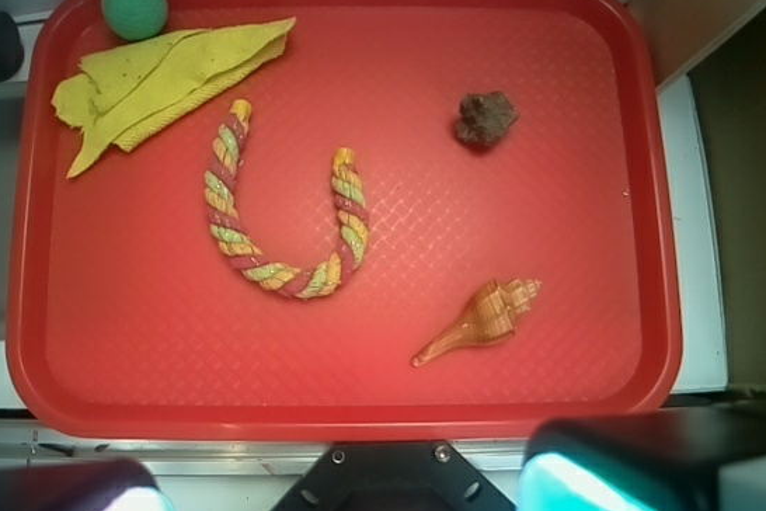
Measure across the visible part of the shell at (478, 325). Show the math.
True span ~ 2.4 cm
Endpoints: (463, 311), (495, 341)
Apparent span = sqrt((495 - 463)**2 + (341 - 311)**2) = 44 px
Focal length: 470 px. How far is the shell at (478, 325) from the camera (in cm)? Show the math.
Depth = focal length * true span / apparent span = 470 * 2.4 / 44 = 25.6 cm
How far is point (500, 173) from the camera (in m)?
0.291
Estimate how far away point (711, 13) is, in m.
0.233
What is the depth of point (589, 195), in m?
0.292
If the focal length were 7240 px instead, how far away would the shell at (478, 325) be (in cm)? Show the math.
Depth = focal length * true span / apparent span = 7240 * 2.4 / 44 = 394.9 cm
